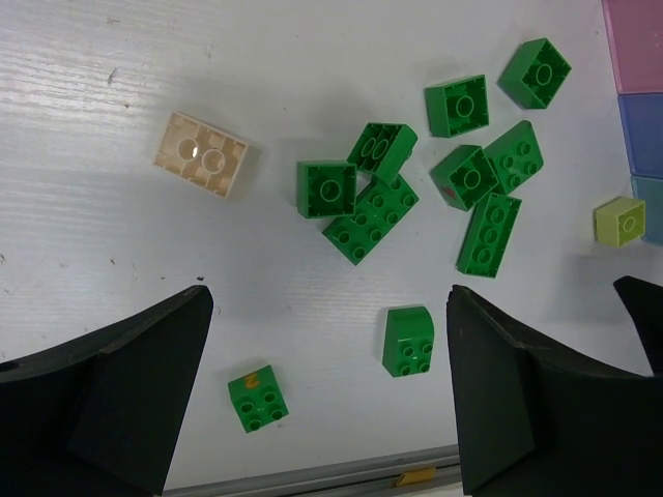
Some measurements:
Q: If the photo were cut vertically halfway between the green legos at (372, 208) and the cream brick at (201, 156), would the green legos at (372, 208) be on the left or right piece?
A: right
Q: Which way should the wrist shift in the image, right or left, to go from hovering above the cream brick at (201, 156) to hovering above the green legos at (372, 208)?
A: right
